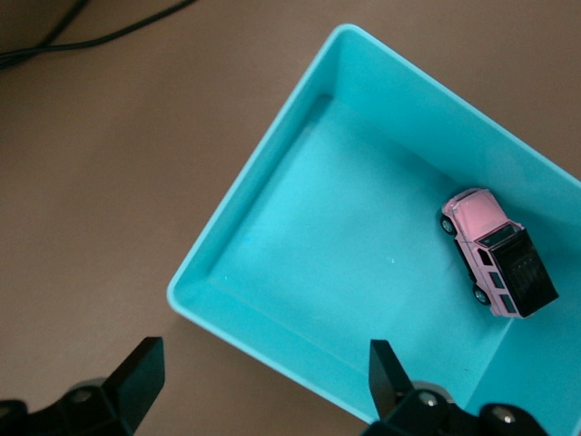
- measured depth of the point at (202,124): 0.31 metres.
- the point at (477,106) z distance from camera: 0.34 metres.
- camera-nearest of the point at (355,252) and the point at (457,411): The point at (457,411).
- the point at (60,66) camera depth: 0.30 metres.
- camera proximity the point at (188,109) vs the point at (519,163): The point at (519,163).
- distance the point at (202,124) to the point at (188,109): 0.02 metres.
